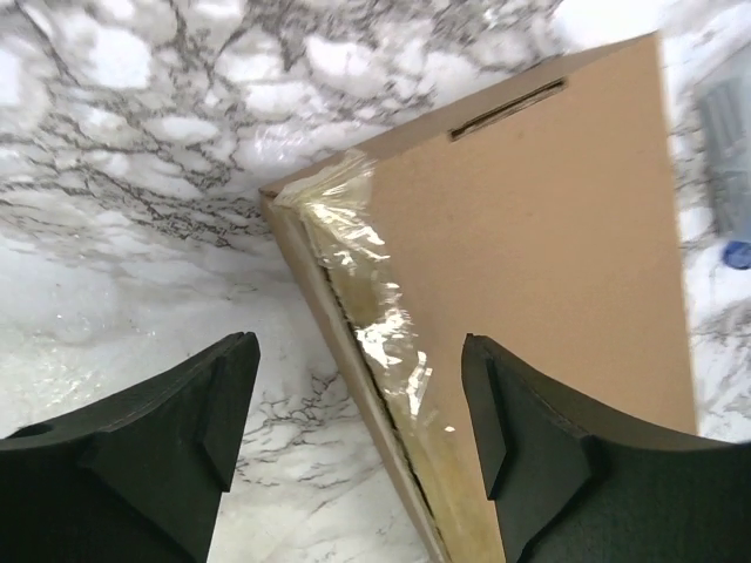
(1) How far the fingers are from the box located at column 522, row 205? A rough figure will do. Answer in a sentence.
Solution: The Euclidean distance from the gripper fingertips to the box located at column 522, row 205 is 4 inches.
